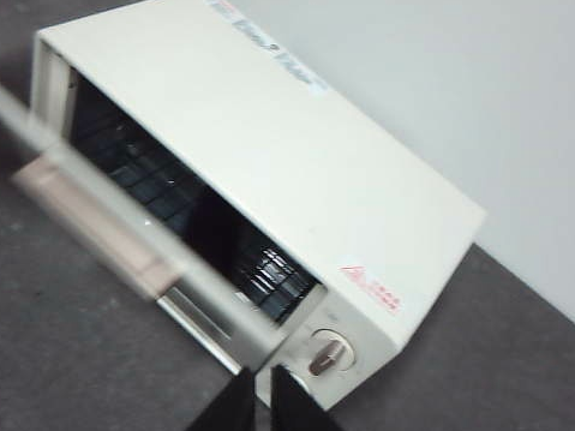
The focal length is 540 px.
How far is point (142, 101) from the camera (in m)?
0.407
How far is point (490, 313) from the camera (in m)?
0.732
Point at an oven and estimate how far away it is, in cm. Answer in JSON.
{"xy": [263, 111], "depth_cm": 45.7}
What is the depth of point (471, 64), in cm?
68.5
